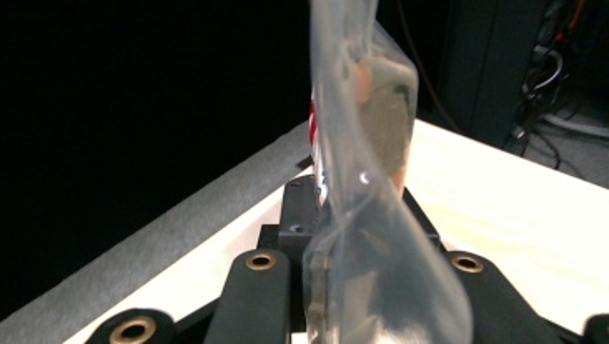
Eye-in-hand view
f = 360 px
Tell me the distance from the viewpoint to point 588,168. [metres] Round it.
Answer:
1.28 metres
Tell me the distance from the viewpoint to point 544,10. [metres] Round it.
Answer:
0.95 metres
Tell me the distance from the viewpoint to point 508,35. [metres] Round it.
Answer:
1.02 metres
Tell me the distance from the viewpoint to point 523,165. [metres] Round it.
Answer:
0.38 metres
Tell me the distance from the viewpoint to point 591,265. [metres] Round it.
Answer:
0.28 metres
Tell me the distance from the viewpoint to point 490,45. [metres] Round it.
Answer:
1.07 metres
